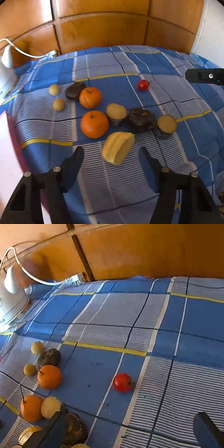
From where this photo was taken, how far away is the tomato at pixel (123, 382), in cm? Just the number.
21
Say the depth of the surface at (163, 299). Give it in cm. Just the number.
33
what depth is the surface at (162, 253) at
Give it in cm. Just the number.
36
Along the viewing direction, how far away is the surface at (14, 324), in cm? Just the number.
47
Please tell me the depth of the surface at (54, 274) as seen from the camera. Give it in cm. Just the number.
53
